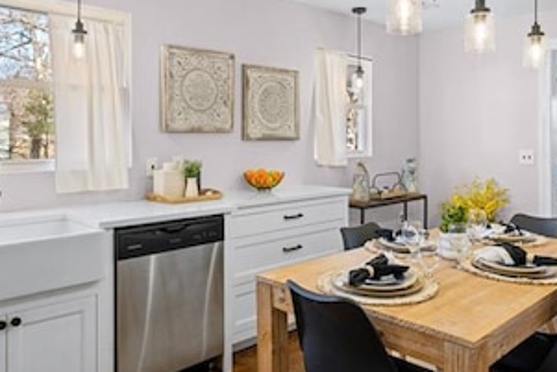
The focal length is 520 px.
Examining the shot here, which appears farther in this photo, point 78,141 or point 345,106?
point 345,106

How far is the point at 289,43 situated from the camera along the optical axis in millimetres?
4181

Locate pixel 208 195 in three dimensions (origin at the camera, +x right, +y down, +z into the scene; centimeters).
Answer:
(-45, 4, 340)

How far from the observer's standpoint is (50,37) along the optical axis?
9.58ft

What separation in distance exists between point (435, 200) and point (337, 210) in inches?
79.2

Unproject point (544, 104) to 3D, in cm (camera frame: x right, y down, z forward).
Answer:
(233, -72, 441)

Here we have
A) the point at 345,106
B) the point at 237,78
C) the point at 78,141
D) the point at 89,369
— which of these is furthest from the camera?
the point at 345,106

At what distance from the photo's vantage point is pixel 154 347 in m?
2.82

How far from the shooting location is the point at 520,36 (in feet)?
14.9

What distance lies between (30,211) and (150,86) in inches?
41.3

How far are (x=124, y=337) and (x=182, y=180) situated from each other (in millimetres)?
1010

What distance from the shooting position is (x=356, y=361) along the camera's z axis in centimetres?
173

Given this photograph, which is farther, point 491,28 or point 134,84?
point 134,84

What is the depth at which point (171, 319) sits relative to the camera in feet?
9.43

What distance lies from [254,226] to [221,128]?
85cm

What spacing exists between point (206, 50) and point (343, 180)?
1.82 metres

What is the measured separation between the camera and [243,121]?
3.91m

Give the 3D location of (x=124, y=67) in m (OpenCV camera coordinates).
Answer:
(-0.97, -0.76, 3.25)

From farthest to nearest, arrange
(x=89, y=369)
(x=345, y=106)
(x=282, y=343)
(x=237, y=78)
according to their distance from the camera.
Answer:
(x=345, y=106), (x=237, y=78), (x=89, y=369), (x=282, y=343)

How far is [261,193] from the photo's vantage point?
368 centimetres

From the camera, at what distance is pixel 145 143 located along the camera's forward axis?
133 inches

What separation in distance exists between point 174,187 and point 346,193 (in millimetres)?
1290
